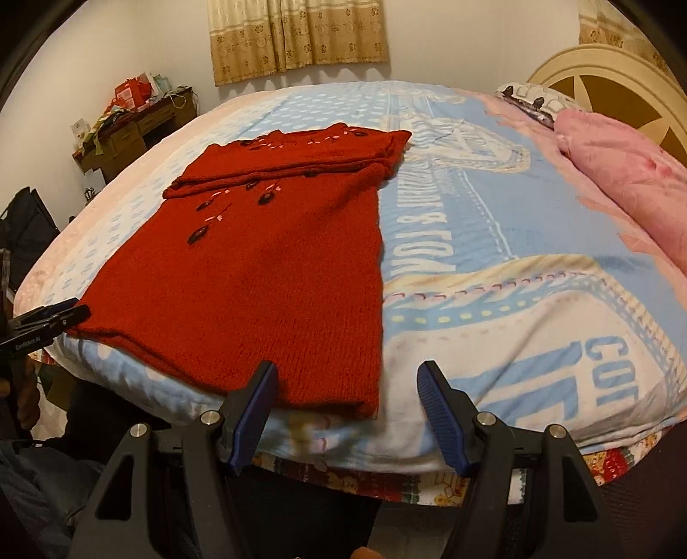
1. For this image, determine the depth of pixel (318,188). I need it in centimetres. Digits only.
28.1
2. closer to camera: pixel (483,438) or pixel (287,282)?
pixel (483,438)
3. Can you measure pixel (381,337) to pixel (287,282) in centimetres? Digits only.
7.2
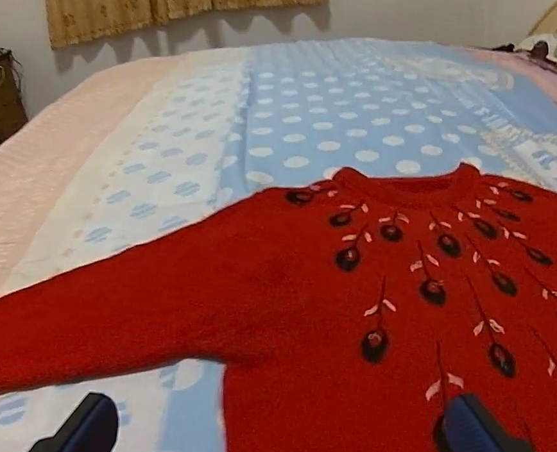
4. For this image, determine the depth of pixel (54,115). I need it in centimetres. Digits only.
83.0
5. closer to camera: pixel (292,143) or pixel (446,23)?
pixel (292,143)
6. Can you measure pixel (434,263) to pixel (316,257) in centimetres? Digits only.
9.8
